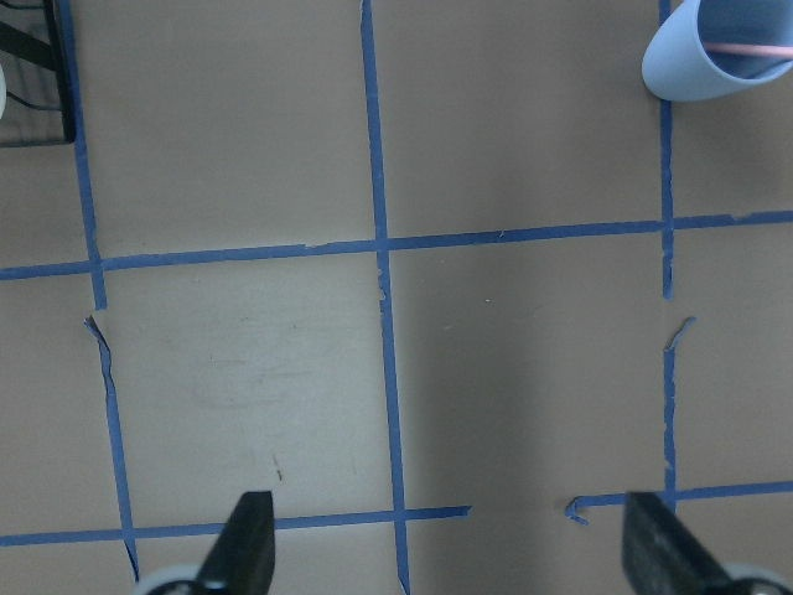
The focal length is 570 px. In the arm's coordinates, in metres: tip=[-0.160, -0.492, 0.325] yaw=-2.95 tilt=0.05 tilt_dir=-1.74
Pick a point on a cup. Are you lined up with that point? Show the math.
Cup: pixel (678, 71)
Spot straight below the gripper: (410, 342)
Gap right in the image ≈ 0.189 m
Gap up in the image ≈ 0.199 m
Image right, in the arm's axes = (cos(yaw), sin(yaw)) = (cos(-2.95), sin(-2.95)) = (-0.982, -0.190)
Image up, in the arm's axes = (-sin(yaw), cos(yaw)) = (0.190, -0.982)
Move = gap right × image right + gap up × image up = 0.189 × (-0.982, -0.190) + 0.199 × (0.190, -0.982) = (-0.148, -0.231) m
Goal = tip + move = (-0.160, -0.492) + (-0.148, -0.231) = (-0.308, -0.723) m
Distance to move = √((-0.148)² + (-0.231)²) = 0.274 m
Lined up (within 0.02 m)? 0.274 ≥ 0.02, so no
